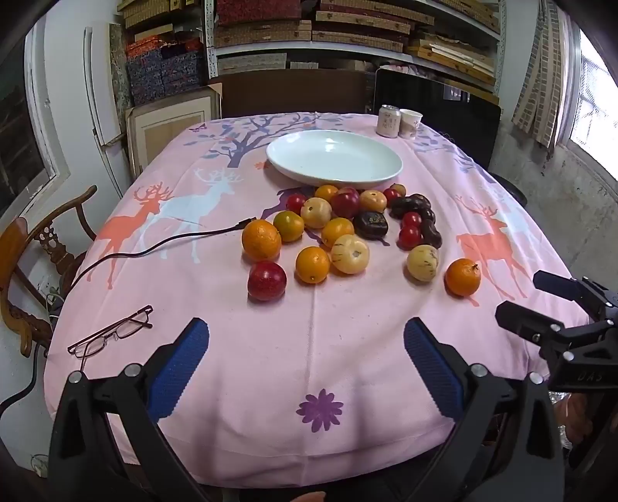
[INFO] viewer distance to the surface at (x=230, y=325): 213 mm
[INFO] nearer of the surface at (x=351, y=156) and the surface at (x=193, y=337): the surface at (x=193, y=337)
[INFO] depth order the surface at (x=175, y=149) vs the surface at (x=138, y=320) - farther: the surface at (x=175, y=149)
